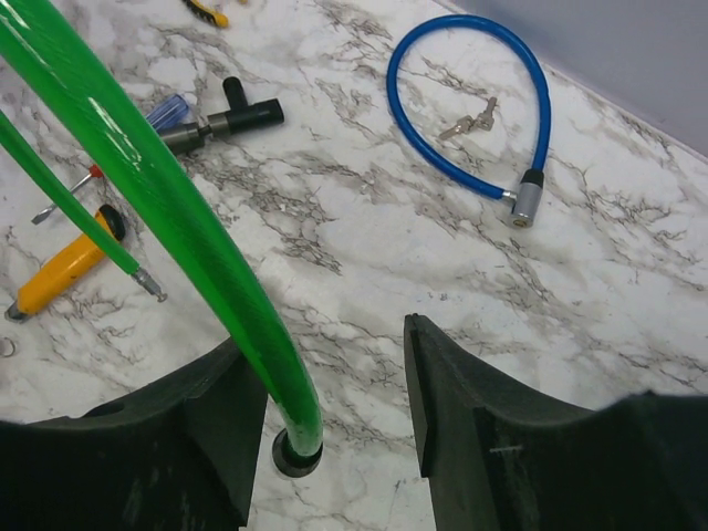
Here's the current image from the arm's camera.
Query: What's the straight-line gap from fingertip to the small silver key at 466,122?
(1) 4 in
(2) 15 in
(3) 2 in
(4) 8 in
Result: 2
